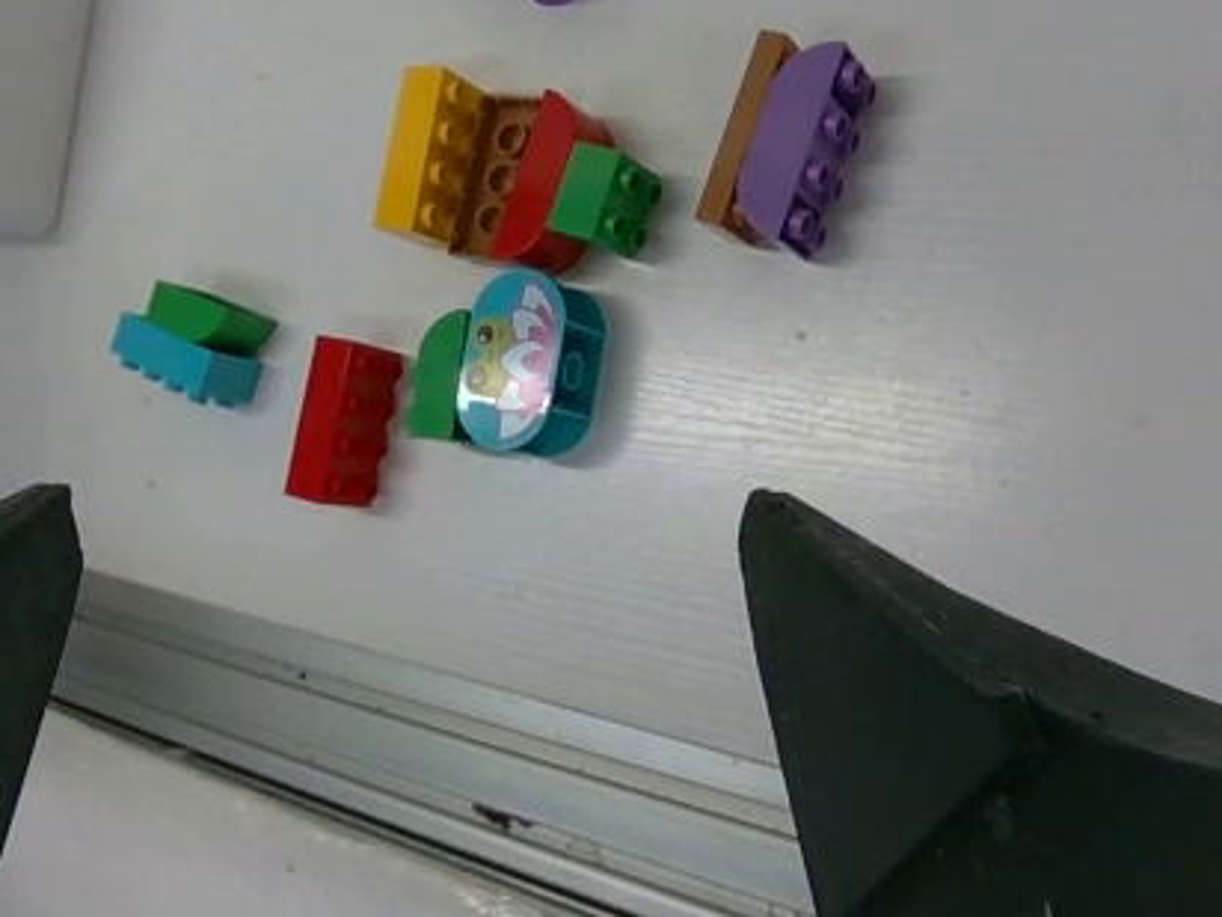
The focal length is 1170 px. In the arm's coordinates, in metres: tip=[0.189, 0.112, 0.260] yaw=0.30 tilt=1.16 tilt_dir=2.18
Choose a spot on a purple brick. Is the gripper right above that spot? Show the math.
Purple brick: at (823, 90)
Where the gripper would land: (911, 560)
Offset right in the picture: about -0.006 m
Offset up in the picture: about 0.138 m
Picture right, in the arm's axes = (cos(yaw), sin(yaw)) = (cos(0.30), sin(0.30)) = (0.955, 0.296)
Picture up, in the arm's axes = (-sin(yaw), cos(yaw)) = (-0.296, 0.955)
Move = offset right * picture right + offset up * picture up = -0.006 * (0.955, 0.296) + 0.138 * (-0.296, 0.955) = (-0.047, 0.130) m
Goal = tip + move = (0.189, 0.112) + (-0.047, 0.130) = (0.142, 0.242) m
Length of the move = sqrt((-0.047)^2 + 0.130^2) = 0.138 m
Lined up (within 0.02 m)? 0.138 >= 0.02, so no
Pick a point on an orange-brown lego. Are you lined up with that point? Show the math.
Orange-brown lego: at (716, 209)
Where the gripper would land: (911, 560)
Offset right in the picture: about -0.043 m
Offset up in the picture: about 0.109 m
Picture right, in the arm's axes = (cos(yaw), sin(yaw)) = (cos(0.30), sin(0.30)) = (0.955, 0.296)
Picture up, in the arm's axes = (-sin(yaw), cos(yaw)) = (-0.296, 0.955)
Move = offset right * picture right + offset up * picture up = -0.043 * (0.955, 0.296) + 0.109 * (-0.296, 0.955) = (-0.073, 0.091) m
Goal = tip + move = (0.189, 0.112) + (-0.073, 0.091) = (0.116, 0.203) m
Length of the move = sqrt((-0.073)^2 + 0.091^2) = 0.117 m
Lined up (within 0.02 m)? 0.117 >= 0.02, so no
